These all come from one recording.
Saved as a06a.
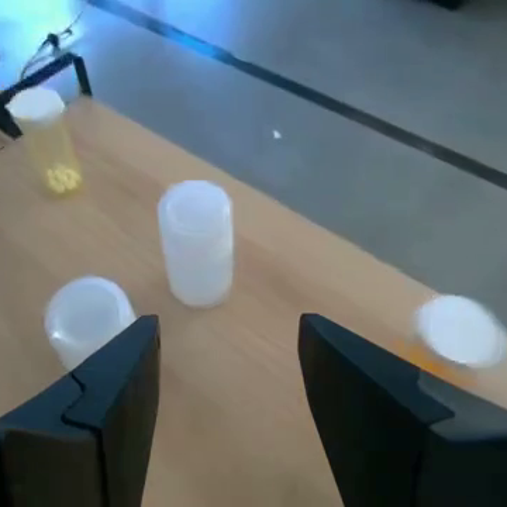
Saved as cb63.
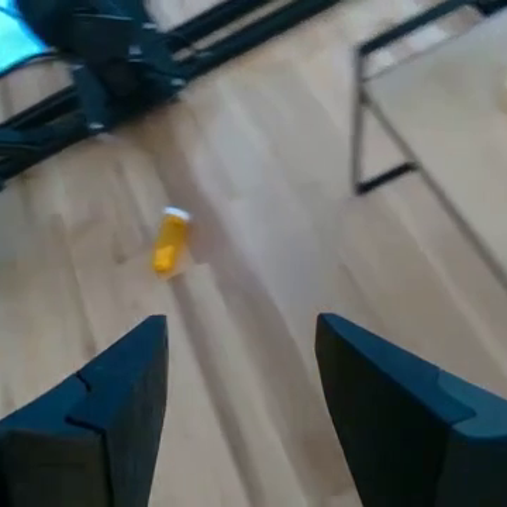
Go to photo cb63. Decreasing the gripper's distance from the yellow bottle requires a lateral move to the left.
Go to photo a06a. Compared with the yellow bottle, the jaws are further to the right in the image.
